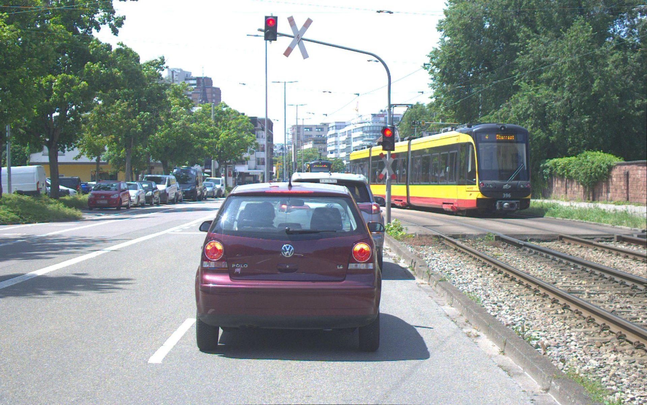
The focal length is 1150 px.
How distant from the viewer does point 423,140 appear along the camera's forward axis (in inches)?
2124

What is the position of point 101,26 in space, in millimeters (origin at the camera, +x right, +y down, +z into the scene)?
(-10773, -8389, 56691)

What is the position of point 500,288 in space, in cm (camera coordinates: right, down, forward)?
(257, 127, 1653)

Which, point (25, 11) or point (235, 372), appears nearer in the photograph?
point (235, 372)

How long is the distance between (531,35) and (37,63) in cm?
3916

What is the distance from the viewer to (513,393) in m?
8.36

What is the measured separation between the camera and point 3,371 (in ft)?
29.4

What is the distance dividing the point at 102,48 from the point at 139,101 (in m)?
15.3

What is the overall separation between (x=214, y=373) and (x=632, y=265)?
44.3ft

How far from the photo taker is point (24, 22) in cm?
4689

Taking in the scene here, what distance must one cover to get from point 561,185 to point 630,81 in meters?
7.67

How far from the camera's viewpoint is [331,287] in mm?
9503

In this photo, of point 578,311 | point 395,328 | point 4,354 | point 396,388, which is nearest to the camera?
point 396,388

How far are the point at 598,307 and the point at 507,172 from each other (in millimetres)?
28893

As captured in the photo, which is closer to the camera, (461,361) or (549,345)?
(461,361)

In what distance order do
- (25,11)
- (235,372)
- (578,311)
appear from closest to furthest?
(235,372) → (578,311) → (25,11)

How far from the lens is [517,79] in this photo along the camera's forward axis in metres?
76.7

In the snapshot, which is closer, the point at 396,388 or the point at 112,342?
the point at 396,388

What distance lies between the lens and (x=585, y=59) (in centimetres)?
7108

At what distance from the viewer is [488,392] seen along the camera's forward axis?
836 cm

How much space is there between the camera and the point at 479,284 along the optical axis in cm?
1701

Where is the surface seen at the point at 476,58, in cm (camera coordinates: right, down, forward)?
(1043, -935, 7772)

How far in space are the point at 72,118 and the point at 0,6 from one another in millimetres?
9542
